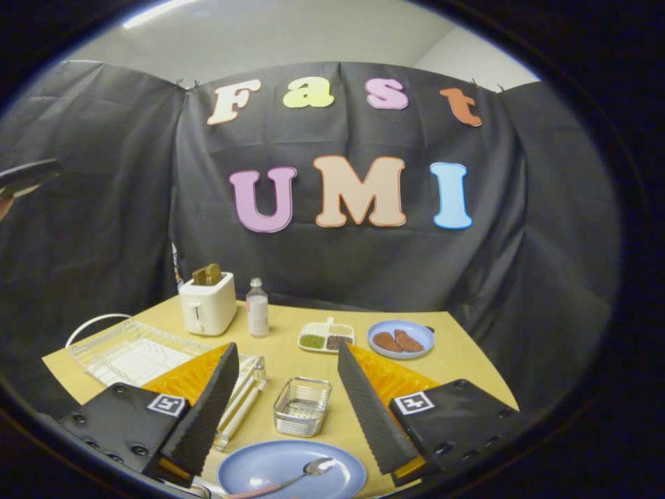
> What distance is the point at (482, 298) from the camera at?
roughly 32.1 inches
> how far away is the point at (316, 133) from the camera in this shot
roughly 34.1 inches
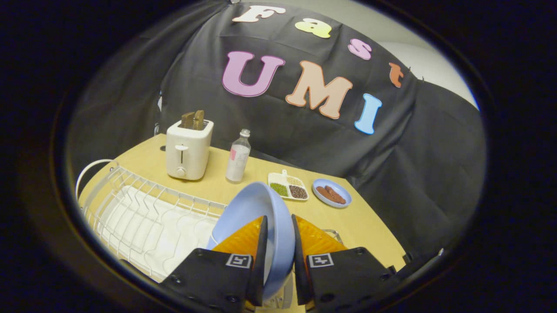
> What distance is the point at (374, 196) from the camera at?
roughly 37.0 inches
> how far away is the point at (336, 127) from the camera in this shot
roughly 31.3 inches
